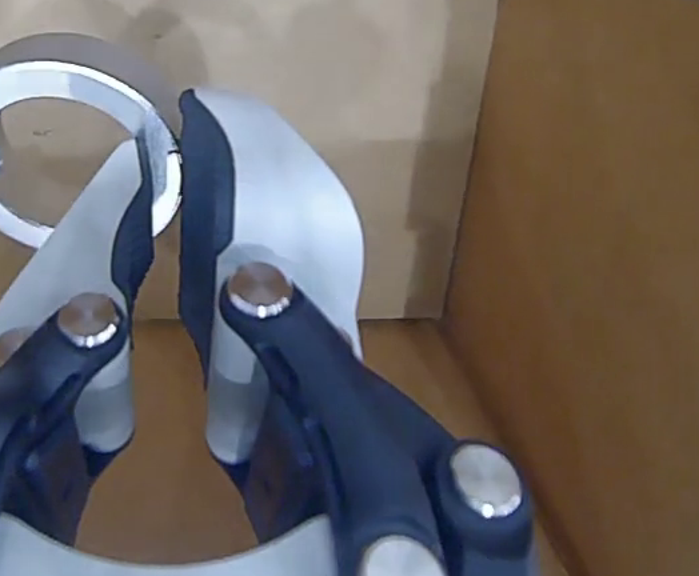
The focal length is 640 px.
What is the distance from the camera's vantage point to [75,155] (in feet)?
0.68

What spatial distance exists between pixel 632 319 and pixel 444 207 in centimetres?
9.4

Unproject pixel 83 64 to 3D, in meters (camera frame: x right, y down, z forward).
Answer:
(-0.051, -0.042, 0.112)

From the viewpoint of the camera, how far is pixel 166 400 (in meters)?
0.23

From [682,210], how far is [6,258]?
0.21 metres

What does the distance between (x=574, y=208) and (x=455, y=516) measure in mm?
129

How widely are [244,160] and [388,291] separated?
0.17m

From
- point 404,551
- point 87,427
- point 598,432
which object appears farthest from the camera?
point 598,432

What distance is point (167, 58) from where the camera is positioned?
0.19 metres

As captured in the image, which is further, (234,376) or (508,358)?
(508,358)

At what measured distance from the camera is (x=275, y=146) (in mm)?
107

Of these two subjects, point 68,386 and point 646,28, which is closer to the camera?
point 68,386

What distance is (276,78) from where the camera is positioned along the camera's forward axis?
20.7 cm

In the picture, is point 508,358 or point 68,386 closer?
point 68,386

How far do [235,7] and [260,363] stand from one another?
5.76 inches

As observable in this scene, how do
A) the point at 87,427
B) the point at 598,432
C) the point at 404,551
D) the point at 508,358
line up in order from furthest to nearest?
the point at 508,358 → the point at 598,432 → the point at 87,427 → the point at 404,551

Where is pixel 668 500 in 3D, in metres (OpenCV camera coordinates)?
(0.066, 0.044, 0.163)

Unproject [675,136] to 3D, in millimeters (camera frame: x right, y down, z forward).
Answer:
(67, -32, 146)

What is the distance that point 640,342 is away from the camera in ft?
0.55

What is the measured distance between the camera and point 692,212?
0.14 m

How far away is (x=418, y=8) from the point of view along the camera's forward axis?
20.3 centimetres

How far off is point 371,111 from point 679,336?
0.371ft

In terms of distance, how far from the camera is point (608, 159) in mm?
168
